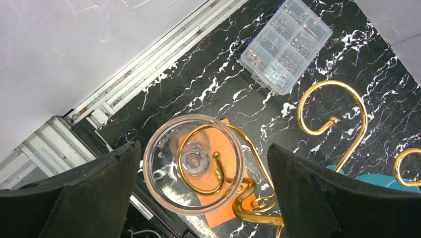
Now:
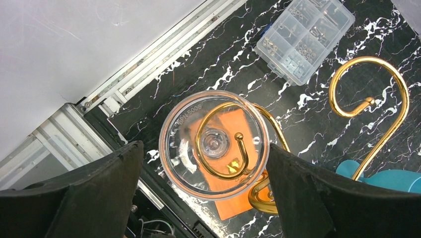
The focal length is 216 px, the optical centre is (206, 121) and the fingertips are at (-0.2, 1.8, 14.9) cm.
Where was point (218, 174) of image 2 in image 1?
[198, 191]
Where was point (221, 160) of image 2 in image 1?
[201, 178]
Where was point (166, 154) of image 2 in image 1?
[149, 172]
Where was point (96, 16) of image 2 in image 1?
[82, 35]
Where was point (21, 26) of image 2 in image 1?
[8, 48]
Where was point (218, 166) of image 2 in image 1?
[198, 183]
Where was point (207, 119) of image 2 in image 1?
[188, 140]
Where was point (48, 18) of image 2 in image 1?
[35, 39]
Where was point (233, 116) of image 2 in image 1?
[214, 134]
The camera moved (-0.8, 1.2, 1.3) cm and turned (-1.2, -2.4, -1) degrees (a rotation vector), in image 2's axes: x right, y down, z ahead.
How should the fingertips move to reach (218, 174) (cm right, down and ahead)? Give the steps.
Same point in image 1: (198, 191)
Lens distortion: small
With the camera's turn undone = (198, 191) rotated by (1.2, 2.4, 1) degrees = (206, 186)
Disparity in x = 206 - 218 = -12 px
Pixels from centre = 206 - 206 = 0 px
Depth = (focal length · move right - pixels from centre · move ahead) / disparity = (216 · (-0.8) - 0 · 1.3) / (-12) = (-172.8 - 0) / (-12) = -172.8 / (-12) = 14.4 cm
Right of the camera = (x - centre x) · depth / focal length = (218 - 206) · 14.4 / 216 = 0.8 cm
Down from the camera = (y - centre y) · depth / focal length = (174 - 121) · 14.4 / 216 = 3.5 cm
From the fingertips = (right, down, depth) - fingertips = (0.8, 3.5, 14.4) - (-0.2, 1.8, 14.9) = (1.0, 1.7, -0.5) cm
Would closing now pinch that exact spot? yes
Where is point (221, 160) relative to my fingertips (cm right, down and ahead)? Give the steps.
Same point in image 1: (201, 178)
Lens distortion: small
With the camera's turn undone = (201, 178) rotated by (1.2, 2.4, 1) degrees = (209, 173)
Disparity in y = 173 - 160 = 13 px
Pixels from centre = 173 - 121 = 52 px
Depth = (focal length · move down - pixels from centre · move ahead) / disparity = (216 · 1.2 - 52 · 1.3) / 13 = (259.2 - 67.6) / 13 = 191.6 / 13 = 14.7 cm
Right of the camera = (x - centre x) · depth / focal length = (221 - 206) · 14.7 / 216 = 1.0 cm
Down from the camera = (y - centre y) · depth / focal length = (160 - 121) · 14.7 / 216 = 2.7 cm
From the fingertips = (right, down, depth) - fingertips = (1.0, 2.7, 14.7) - (-0.2, 1.8, 14.9) = (1.2, 0.9, -0.2) cm
Would closing now pinch that exact spot? yes
